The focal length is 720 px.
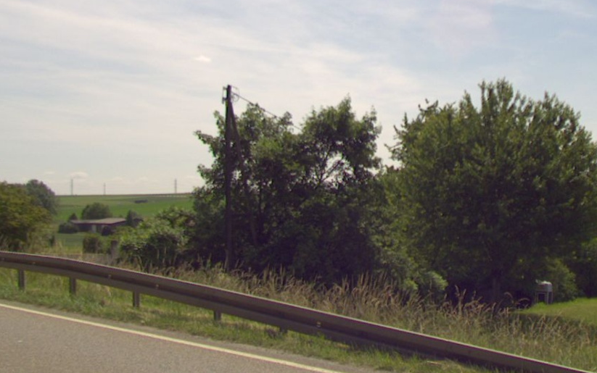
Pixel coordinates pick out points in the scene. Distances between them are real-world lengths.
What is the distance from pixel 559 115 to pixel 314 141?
44.3 feet

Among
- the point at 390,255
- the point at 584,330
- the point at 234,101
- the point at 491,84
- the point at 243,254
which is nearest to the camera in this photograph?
the point at 584,330

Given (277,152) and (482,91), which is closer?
(482,91)

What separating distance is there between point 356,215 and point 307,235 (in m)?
2.70

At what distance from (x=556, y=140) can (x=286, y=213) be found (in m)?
13.7

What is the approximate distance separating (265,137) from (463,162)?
17.4m

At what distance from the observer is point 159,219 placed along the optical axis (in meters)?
35.1

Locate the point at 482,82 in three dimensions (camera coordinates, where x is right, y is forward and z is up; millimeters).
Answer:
(6720, 25878, 3689)

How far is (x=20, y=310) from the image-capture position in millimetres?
11665

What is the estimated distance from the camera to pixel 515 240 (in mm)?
23764

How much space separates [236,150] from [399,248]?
9.41m

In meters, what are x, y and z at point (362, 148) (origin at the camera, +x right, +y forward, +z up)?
(3.16, 35.12, 1.83)

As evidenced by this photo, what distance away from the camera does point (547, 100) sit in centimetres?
2534

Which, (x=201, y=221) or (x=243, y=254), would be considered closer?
(x=201, y=221)

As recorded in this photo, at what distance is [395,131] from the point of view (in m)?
53.6

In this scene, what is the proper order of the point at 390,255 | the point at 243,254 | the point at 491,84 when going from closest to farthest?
1. the point at 491,84
2. the point at 390,255
3. the point at 243,254

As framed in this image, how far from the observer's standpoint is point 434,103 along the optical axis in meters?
53.1

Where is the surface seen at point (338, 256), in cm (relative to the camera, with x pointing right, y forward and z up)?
(186, 3278, -311)

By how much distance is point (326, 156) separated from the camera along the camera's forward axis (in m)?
34.4

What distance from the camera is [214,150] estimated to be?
1404 inches

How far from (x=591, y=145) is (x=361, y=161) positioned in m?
12.1

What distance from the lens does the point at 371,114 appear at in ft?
117

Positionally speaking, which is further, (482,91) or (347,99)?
(347,99)
